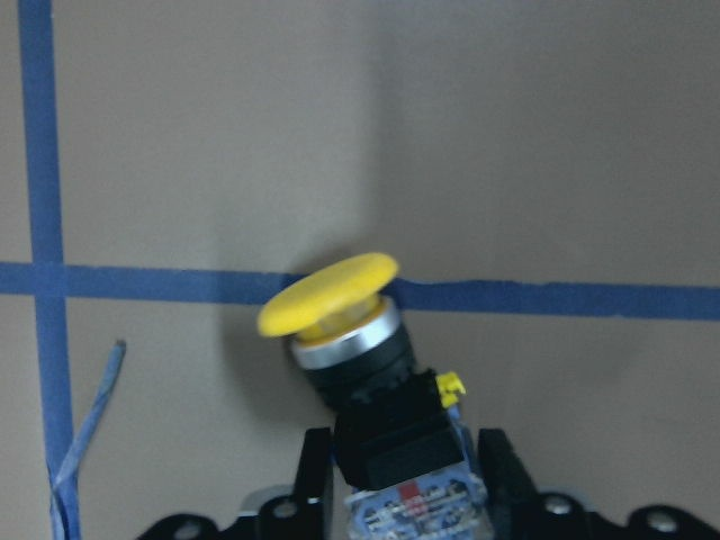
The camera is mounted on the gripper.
At what distance from the camera does pixel (545, 378) appear?
Answer:
0.155 m
How far is the yellow button @ (332, 295) from me, looking through this camera?
Answer:
0.123 m
closer one? pixel (525, 476) / pixel (287, 131)
Answer:
pixel (525, 476)
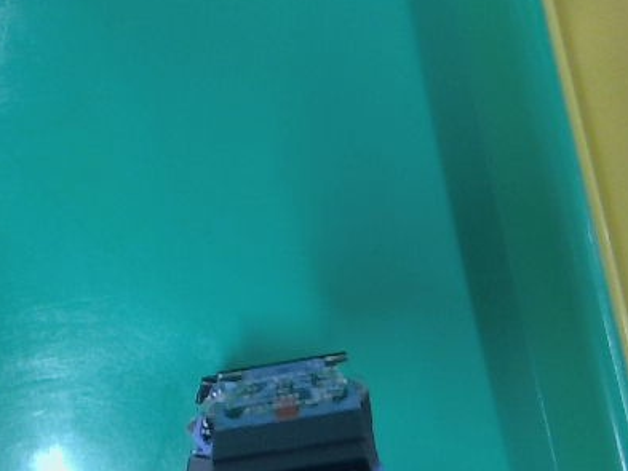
At what distance from the camera does pixel (115, 182) appear?
Answer:
0.259 m
How far is the green-capped button @ (283, 423) from me, looking through this camera?
Answer:
0.154 m
